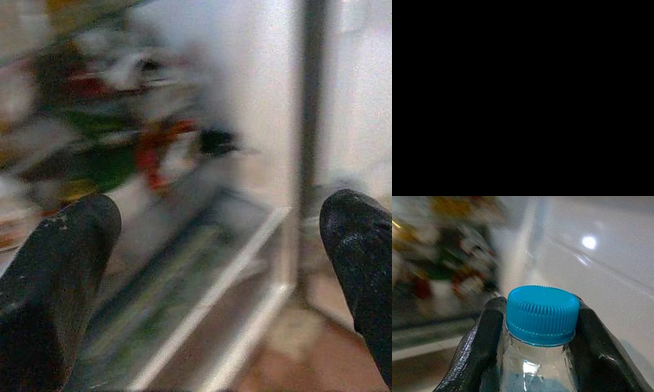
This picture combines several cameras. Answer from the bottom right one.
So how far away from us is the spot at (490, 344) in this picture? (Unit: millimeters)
58 mm
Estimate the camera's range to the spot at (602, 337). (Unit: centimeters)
6.2 cm
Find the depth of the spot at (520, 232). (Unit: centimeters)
47.5 cm
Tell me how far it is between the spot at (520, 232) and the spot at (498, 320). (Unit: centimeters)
44.5 cm
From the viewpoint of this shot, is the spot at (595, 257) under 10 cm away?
no
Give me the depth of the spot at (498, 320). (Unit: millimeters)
68 mm
